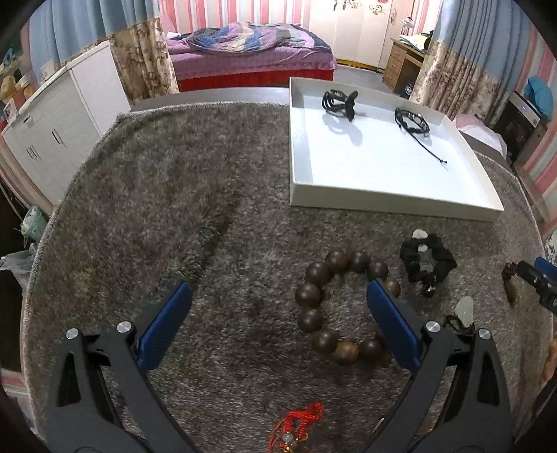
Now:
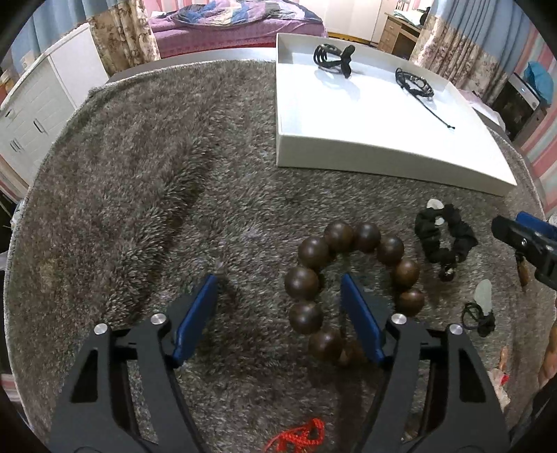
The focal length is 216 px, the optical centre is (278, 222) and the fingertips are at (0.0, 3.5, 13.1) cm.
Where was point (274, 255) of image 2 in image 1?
[288, 274]
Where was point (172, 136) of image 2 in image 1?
[203, 174]
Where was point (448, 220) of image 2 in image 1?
[432, 247]
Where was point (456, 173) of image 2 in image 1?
[443, 207]
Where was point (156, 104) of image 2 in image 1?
[185, 141]
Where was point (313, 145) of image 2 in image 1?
[319, 191]
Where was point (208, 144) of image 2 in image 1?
[236, 185]
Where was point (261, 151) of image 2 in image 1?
[278, 192]
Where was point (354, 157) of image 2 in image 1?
[353, 199]
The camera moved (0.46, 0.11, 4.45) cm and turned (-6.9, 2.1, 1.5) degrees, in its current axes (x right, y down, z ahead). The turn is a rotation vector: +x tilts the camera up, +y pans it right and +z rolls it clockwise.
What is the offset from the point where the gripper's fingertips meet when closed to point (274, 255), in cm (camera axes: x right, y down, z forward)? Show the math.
In image 1: (288, 274)
Lens distortion: small
Corrected for the turn = (288, 274) rotated by (6.9, -2.1, -1.5) degrees = (281, 247)
Parallax in y = 247 − 255 = -8 px, too small to triangulate
Estimated depth ≈ 13.2 cm
Right of the camera = (x − centre x) × depth / focal length = (274 − 278) × 13.2 / 216 = -0.2 cm
Down from the camera = (y − centre y) × depth / focal length = (255 − 222) × 13.2 / 216 = 2.0 cm
Offset = (right, down, depth) − fingertips = (-0.2, 2.0, 13.2) − (0.0, 3.5, 13.1) = (-0.2, -1.5, 0.1) cm
Between the fingers? maybe
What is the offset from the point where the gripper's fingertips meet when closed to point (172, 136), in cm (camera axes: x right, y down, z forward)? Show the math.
In image 1: (203, 174)
Lens distortion: too large to triangulate
Estimated depth ≈ 16.8 cm
Right of the camera ≈ -9.6 cm
Down from the camera ≈ -7.8 cm
Offset = (right, down, depth) − fingertips = (-9.6, -7.8, 16.8) − (0.0, 3.5, 13.1) = (-9.6, -11.3, 3.7) cm
Between the fingers? no
